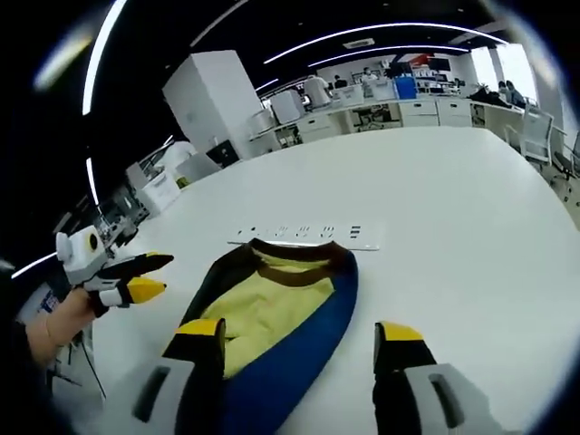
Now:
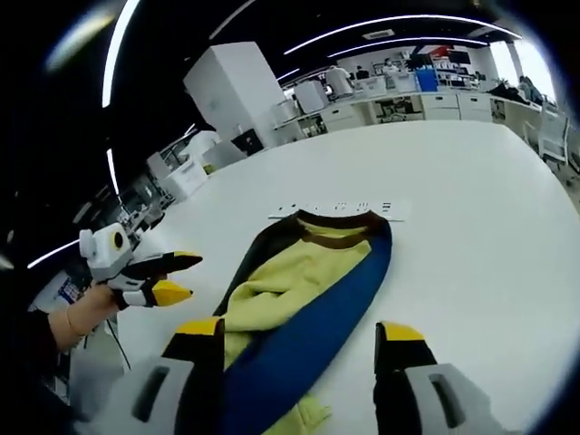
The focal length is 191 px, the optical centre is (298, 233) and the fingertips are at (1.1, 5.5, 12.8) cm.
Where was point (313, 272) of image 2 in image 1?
[267, 314]
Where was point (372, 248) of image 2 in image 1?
[334, 288]
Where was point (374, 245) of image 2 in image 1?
[337, 283]
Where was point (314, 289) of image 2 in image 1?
[269, 336]
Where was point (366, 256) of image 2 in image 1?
[329, 296]
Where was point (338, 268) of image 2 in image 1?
[295, 312]
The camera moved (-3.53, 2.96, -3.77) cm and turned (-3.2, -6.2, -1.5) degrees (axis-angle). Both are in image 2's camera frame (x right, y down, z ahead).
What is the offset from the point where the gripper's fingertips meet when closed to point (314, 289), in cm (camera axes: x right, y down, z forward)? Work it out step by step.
Same point in image 1: (269, 336)
Lens distortion: too large to triangulate
Depth ≈ 22.6 cm
Right of the camera ≈ 2.1 cm
Down from the camera ≈ 6.8 cm
From the fingertips = (right, down, depth) - fingertips = (2.1, 6.8, 22.6) - (1.1, 5.5, 12.8) = (1.0, 1.3, 9.8) cm
Between the fingers? no
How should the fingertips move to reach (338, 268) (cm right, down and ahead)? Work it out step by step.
Same point in image 1: (295, 312)
Lens distortion: too large to triangulate
Depth ≈ 24.2 cm
Right of the camera ≈ 5.3 cm
Down from the camera ≈ 4.6 cm
From the fingertips = (right, down, depth) - fingertips = (5.3, 4.6, 24.2) - (1.1, 5.5, 12.8) = (4.2, -0.9, 11.4) cm
Between the fingers? no
